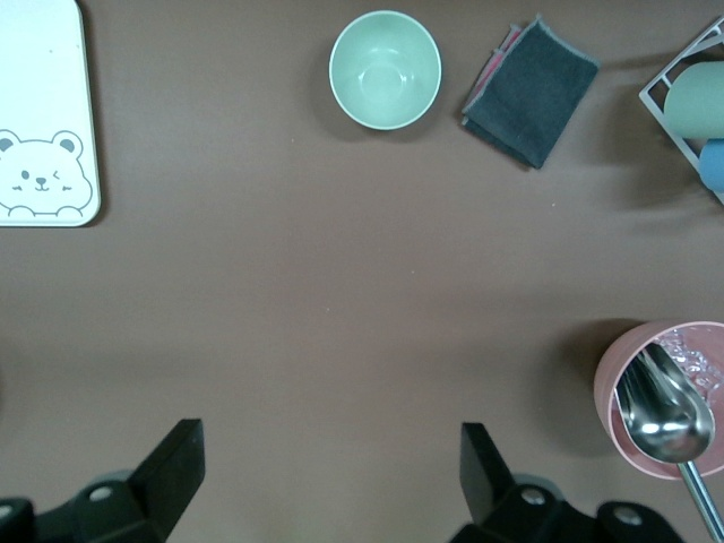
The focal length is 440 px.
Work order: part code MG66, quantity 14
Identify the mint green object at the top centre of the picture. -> It is an empty round bowl.
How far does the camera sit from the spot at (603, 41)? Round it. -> Its depth is about 52cm.
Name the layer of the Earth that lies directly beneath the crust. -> The mantle lies directly beneath the crust.
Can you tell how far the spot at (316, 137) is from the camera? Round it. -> I'd say 52cm.
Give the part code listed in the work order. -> The part code is MG66.
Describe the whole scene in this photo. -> A brownish-grey tabletop is seen from above, with a mint green bowl and a folded dark cloth near the top and a white board with a bear drawing at the upper left. A pink cup with a metal spoon resting across it is at the lower right, and part of a white rack holding green and blue items is at the upper right. Two black gripper fingers reach in from the bottom edge.
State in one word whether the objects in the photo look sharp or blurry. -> Sharp
